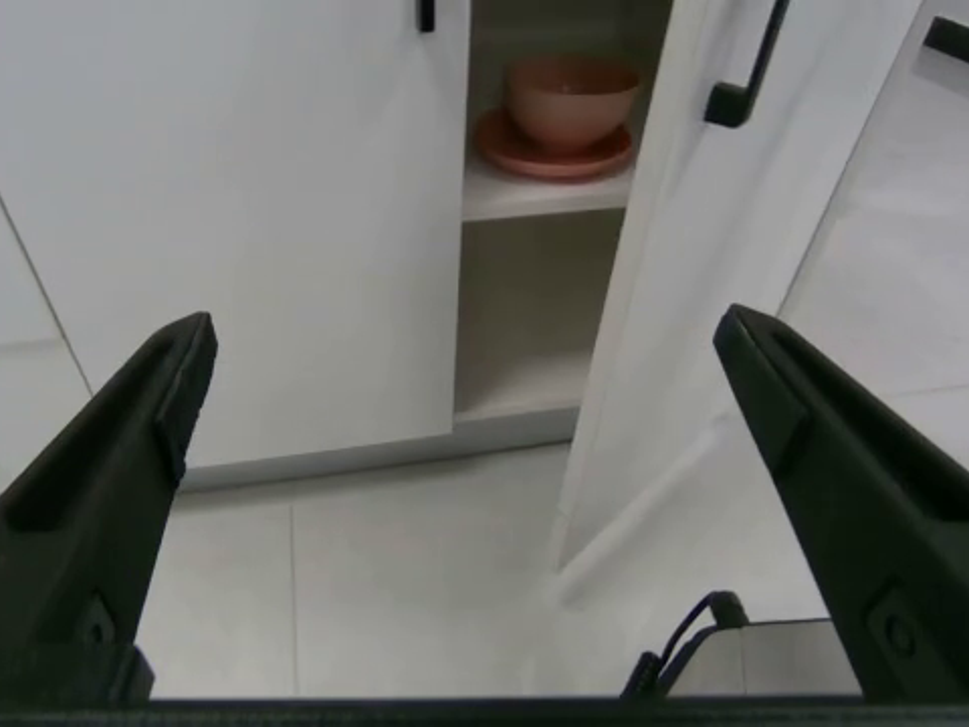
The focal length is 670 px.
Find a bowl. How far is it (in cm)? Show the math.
Position in the image: (544, 108)
Edge pixels: (505, 104), (630, 104)
Apparent span = 630 - 505 = 125 px
Actual span: about 12.3 cm
Distance = focal length * actual span / apparent span = 670 * 12.3 / 125 = 65.9 cm
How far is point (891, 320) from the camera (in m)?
1.15
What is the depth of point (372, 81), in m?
0.52
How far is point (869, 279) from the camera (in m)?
1.23
